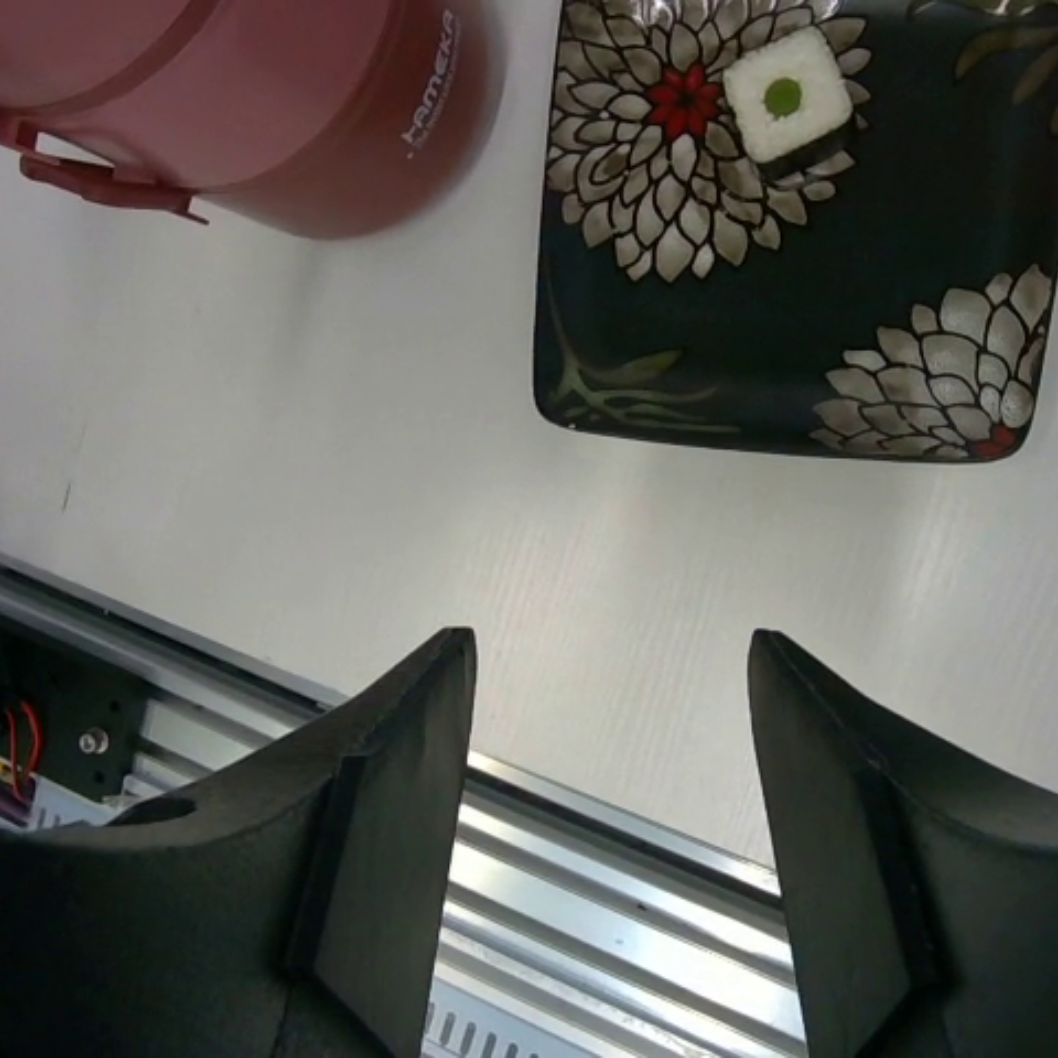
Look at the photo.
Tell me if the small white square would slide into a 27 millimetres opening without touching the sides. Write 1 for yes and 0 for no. 0
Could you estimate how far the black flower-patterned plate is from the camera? 334 millimetres
